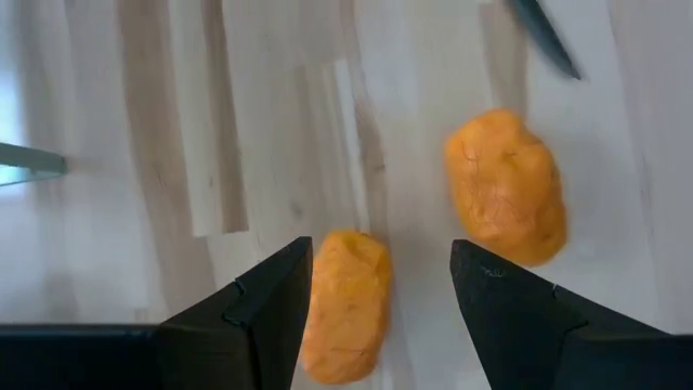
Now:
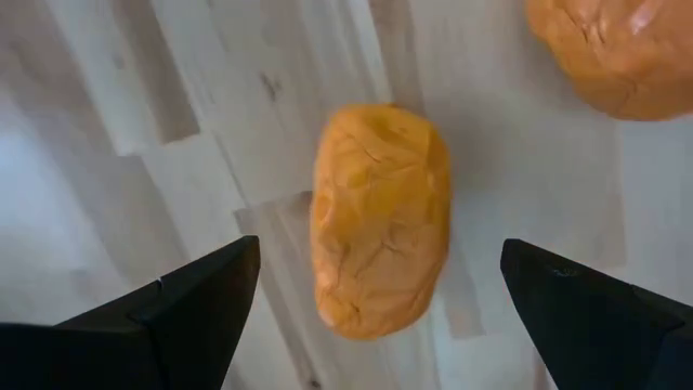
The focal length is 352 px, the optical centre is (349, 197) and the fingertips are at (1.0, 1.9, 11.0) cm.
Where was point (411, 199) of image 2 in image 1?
[363, 290]
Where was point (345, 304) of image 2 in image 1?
[316, 354]
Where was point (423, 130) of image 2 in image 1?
[377, 251]
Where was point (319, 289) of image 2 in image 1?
[302, 342]
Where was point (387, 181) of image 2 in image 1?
[350, 278]
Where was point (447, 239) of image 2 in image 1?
[387, 322]
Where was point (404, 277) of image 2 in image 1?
[355, 341]
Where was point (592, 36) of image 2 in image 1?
[471, 214]
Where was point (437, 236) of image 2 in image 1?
[378, 316]
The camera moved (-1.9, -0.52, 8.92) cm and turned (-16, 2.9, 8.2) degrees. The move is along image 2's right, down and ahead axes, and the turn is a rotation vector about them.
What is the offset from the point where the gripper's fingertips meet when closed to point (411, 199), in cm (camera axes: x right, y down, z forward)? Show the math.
In image 1: (363, 290)
Lens distortion: small
Without the rotation = (363, 290) rotated by (16, -2.9, -8.2) degrees = (351, 188)
Parallax in x = 351 - 411 = -60 px
Pixels from centre = 351 - 349 = 2 px
Depth = (focal length * move right - pixels from centre * move ahead) / parallax = (352 * (-1.9) - 2 * 8.92) / (-60) = (-668.8 - 17.84) / (-60) = -686.64 / (-60) = 11.4 cm
Right of the camera = (x - centre x) * depth / focal length = (411 - 349) * 11.4 / 352 = 2.0 cm
Down from the camera = (y - centre y) * depth / focal length = (199 - 197) * 11.4 / 352 = 0.1 cm
From the fingertips = (right, down, depth) - fingertips = (2.0, 0.1, 11.4) - (1.0, 1.9, 11.0) = (1.0, -1.8, 0.4) cm
Between the fingers? maybe
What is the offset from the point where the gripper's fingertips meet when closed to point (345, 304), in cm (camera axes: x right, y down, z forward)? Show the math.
In image 1: (316, 354)
Lens distortion: small
Without the rotation = (316, 354) rotated by (16, -2.9, -8.2) degrees = (316, 251)
Parallax in y = 251 - 304 = -53 px
Pixels from centre = 251 - 197 = 54 px
Depth = (focal length * move down - pixels from centre * move ahead) / parallax = (352 * (-0.52) - 54 * 8.92) / (-53) = (-183.04 - 481.68) / (-53) = -664.72 / (-53) = 12.5 cm
Right of the camera = (x - centre x) * depth / focal length = (345 - 349) * 12.5 / 352 = -0.1 cm
Down from the camera = (y - centre y) * depth / focal length = (304 - 197) * 12.5 / 352 = 3.8 cm
From the fingertips = (right, down, depth) - fingertips = (-0.1, 3.8, 12.5) - (1.0, 1.9, 11.0) = (-1.1, 1.9, 1.5) cm
Between the fingers? no
